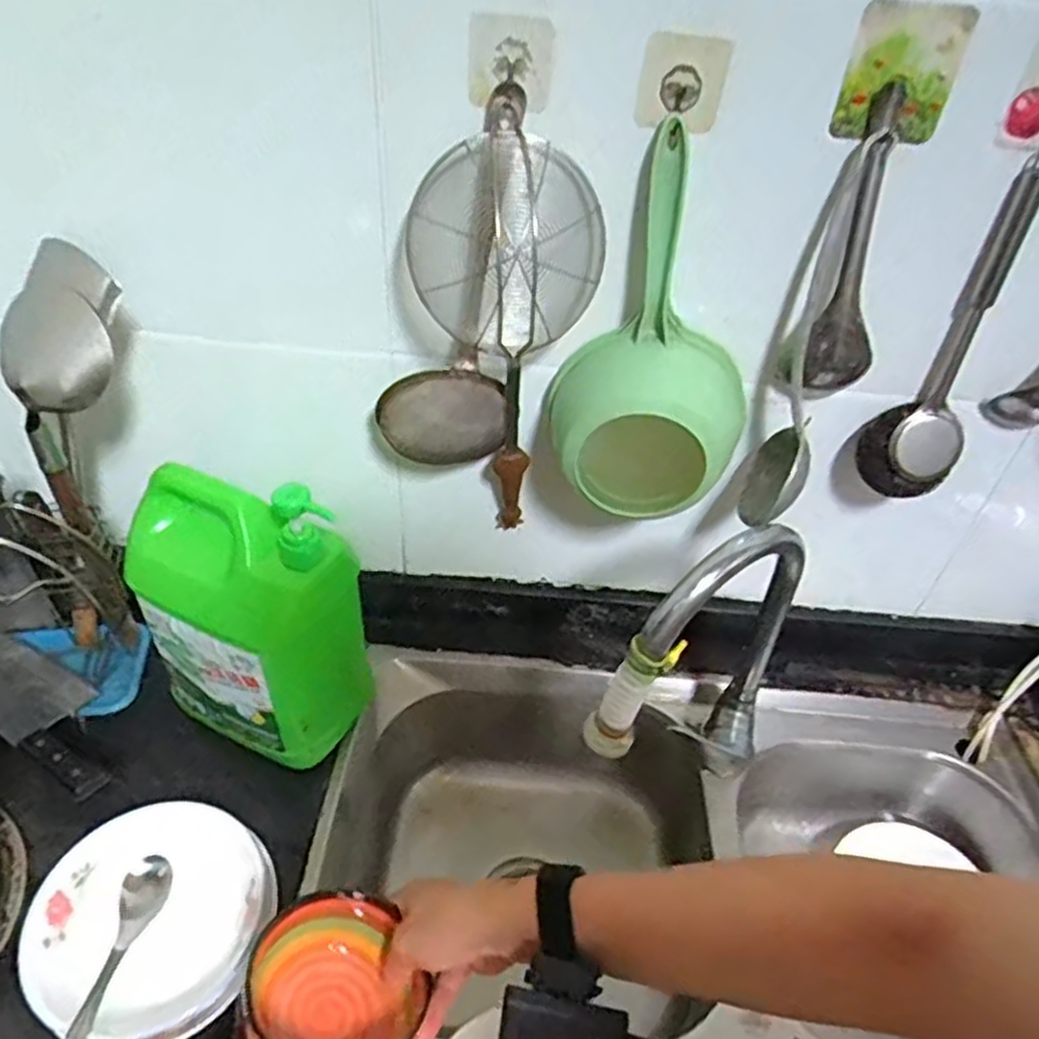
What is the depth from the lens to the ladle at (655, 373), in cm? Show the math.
Edges: (688, 134), (554, 455)
True span across the view ≈ 28.2 cm
Span in pixels = √((688 − 554)² + (455 − 134)²) = 348 px
Focal length ≈ 750 px
Depth = focal length × true span ÷ span in pixels = 750 × 28.2 ÷ 348 = 60.8 cm
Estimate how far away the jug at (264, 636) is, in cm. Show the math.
Edges: (294, 484), (294, 770)
True span across the view ≈ 26.6 cm
Span in pixels = 770 − 484 = 286 px
Depth = focal length × true span ÷ span in pixels = 750 × 26.6 ÷ 286 = 69.8 cm
